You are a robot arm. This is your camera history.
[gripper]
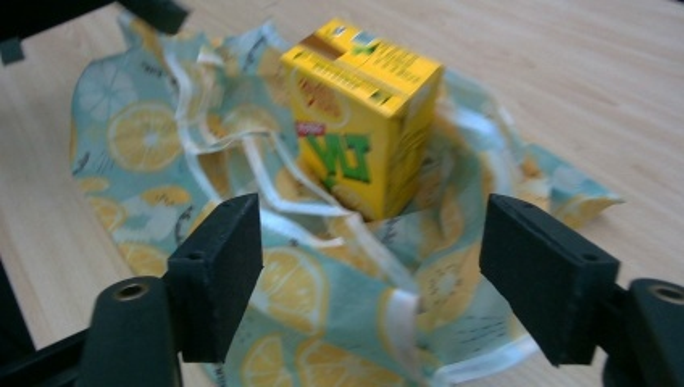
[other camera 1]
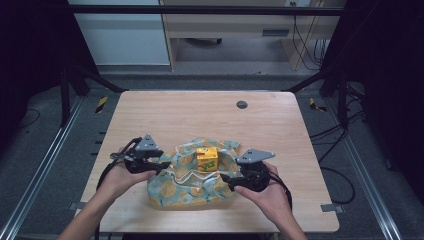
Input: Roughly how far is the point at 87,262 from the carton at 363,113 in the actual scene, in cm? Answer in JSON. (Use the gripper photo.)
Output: {"answer_cm": 20.6}
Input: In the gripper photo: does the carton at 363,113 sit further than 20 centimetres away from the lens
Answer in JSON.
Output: {"answer": false}
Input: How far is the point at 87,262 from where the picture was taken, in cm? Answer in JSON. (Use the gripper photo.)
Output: {"answer_cm": 22.6}
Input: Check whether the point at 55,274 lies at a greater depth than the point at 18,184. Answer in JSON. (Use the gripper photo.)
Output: {"answer": false}
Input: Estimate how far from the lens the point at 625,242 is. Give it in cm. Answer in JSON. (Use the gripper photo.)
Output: {"answer_cm": 21.3}
